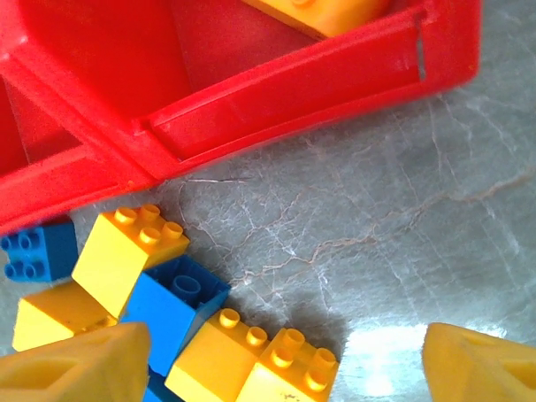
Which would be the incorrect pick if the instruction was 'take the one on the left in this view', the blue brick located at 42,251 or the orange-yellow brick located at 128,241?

The orange-yellow brick.

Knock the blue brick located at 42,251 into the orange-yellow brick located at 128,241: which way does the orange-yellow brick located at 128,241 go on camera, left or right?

Right.

